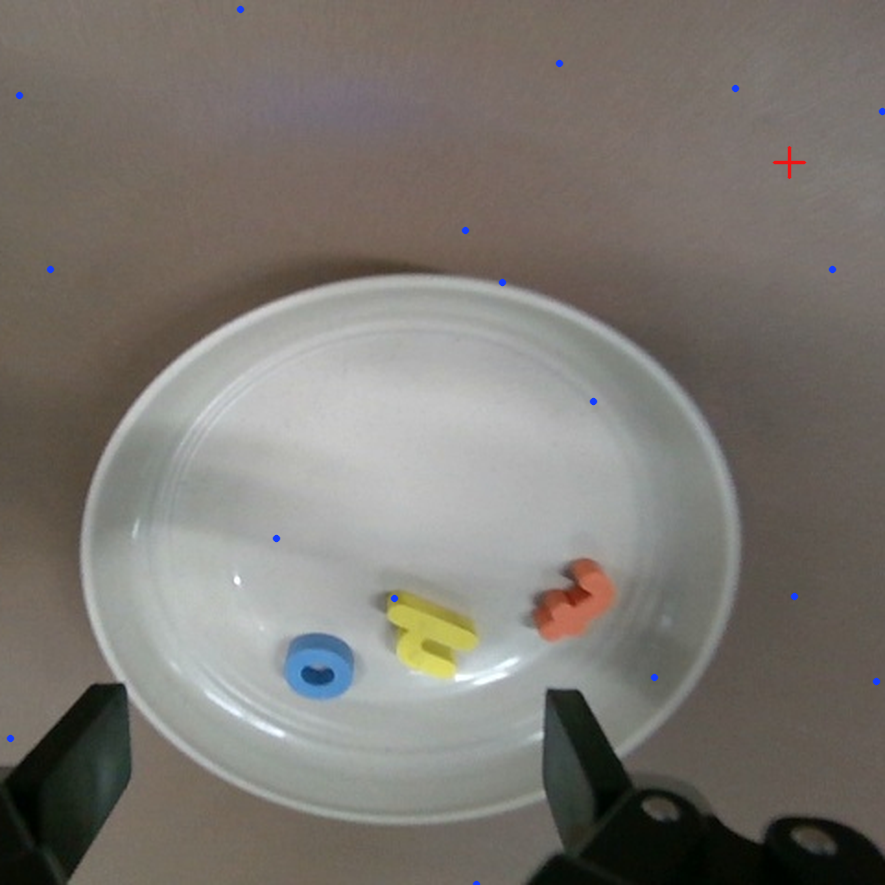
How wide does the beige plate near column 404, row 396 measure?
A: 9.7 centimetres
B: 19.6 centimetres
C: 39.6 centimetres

B

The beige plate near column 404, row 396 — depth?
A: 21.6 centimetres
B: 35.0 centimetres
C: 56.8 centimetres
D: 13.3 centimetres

A

